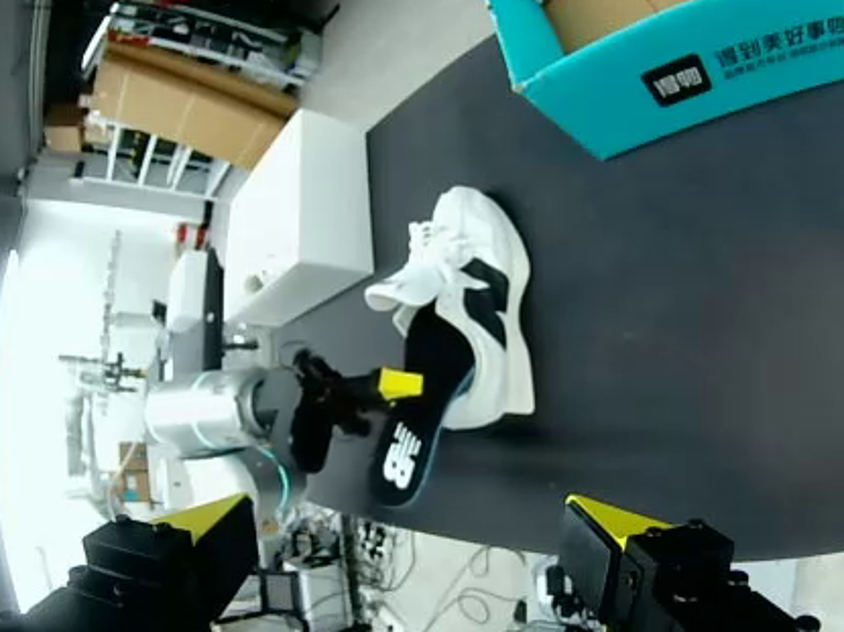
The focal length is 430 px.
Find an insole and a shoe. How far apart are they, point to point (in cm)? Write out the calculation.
Insole: pixel (438, 350), depth ≈ 43.6 cm
Shoe: pixel (470, 267), depth ≈ 45.4 cm
Gap across the image ≈ 9.7 cm
Depth gap = 45.4 - 43.6 = 1.8 cm
Distance = √(gap across the image² + depth gap²) = √(9.7² + 1.8²) = 9.9 cm
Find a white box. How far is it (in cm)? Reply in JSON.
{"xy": [297, 248], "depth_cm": 60.6}
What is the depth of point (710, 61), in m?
0.223
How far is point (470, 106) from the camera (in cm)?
54.7
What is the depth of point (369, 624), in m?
1.875
